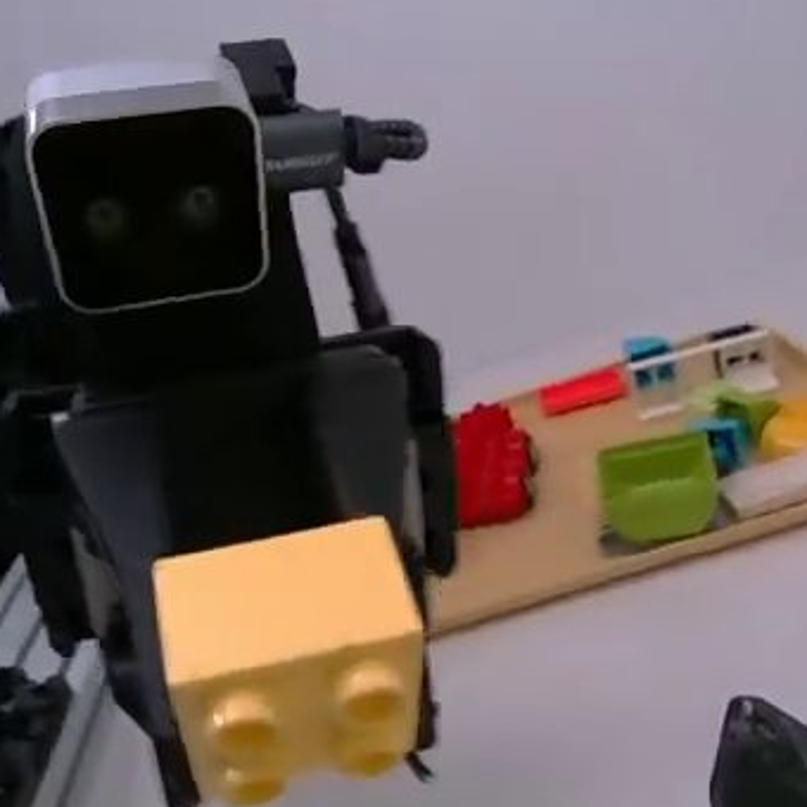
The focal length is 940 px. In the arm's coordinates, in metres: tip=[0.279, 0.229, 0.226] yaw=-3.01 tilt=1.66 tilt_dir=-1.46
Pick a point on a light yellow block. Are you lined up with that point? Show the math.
Light yellow block: pixel (288, 632)
Spot straight below the gripper: below the image
Error right in the image ≈ -0.006 m
Error up in the image ≈ 0.022 m
Image right, in the arm's axes = (cos(yaw), sin(yaw)) = (cos(-3.01), sin(-3.01)) = (-0.991, -0.131)
Image up, in the arm's axes = (-sin(yaw), cos(yaw)) = (0.131, -0.991)
Move = error right × image right + error up × image up = -0.006 × (-0.991, -0.131) + 0.022 × (0.131, -0.991) = (0.009, -0.021) m
Target = tip + move = (0.279, 0.229) + (0.009, -0.021) = (0.288, 0.208) m
Distance to move = √(0.009² + (-0.021)²) = 0.023 m
Lined up (within 0.02 m)? 0.023 ≥ 0.02, so no
